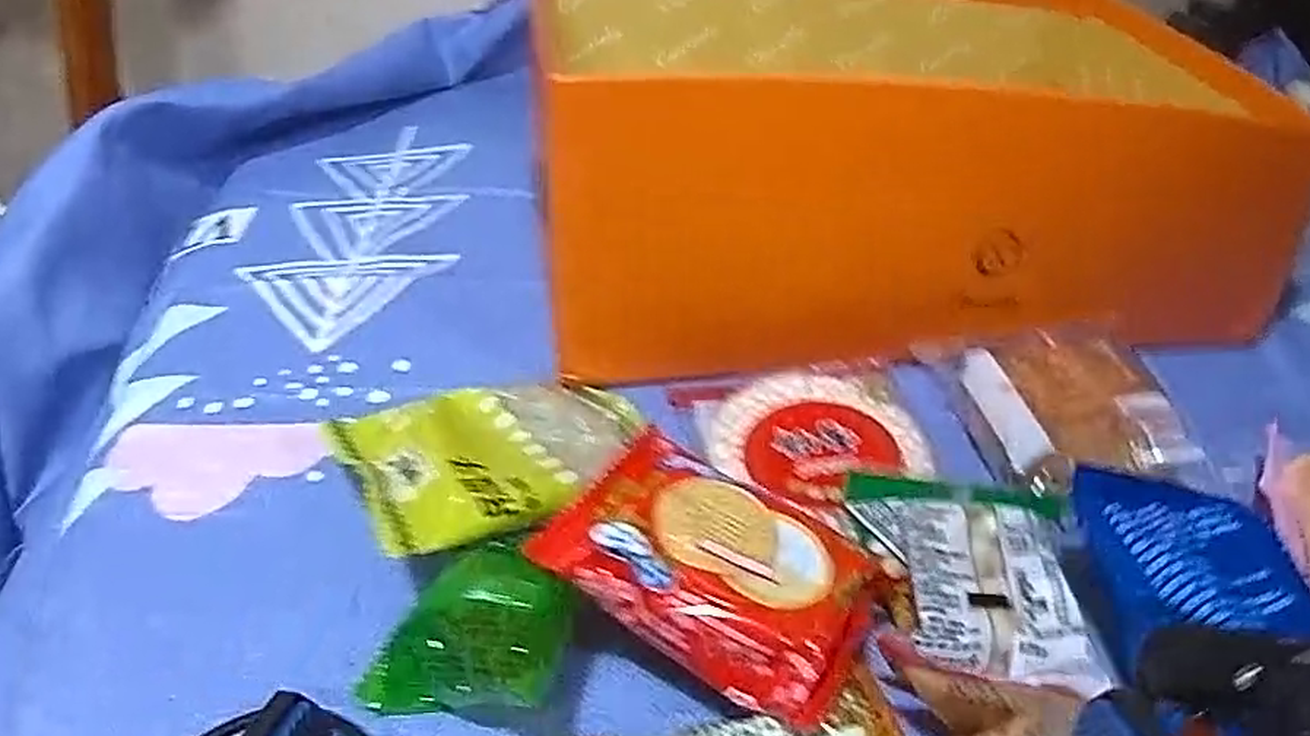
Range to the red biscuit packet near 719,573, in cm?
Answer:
21.1 centimeters.
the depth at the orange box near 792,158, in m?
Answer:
Roughly 0.271 meters.
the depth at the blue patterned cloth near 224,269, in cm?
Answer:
The blue patterned cloth near 224,269 sits about 37.8 centimeters away.
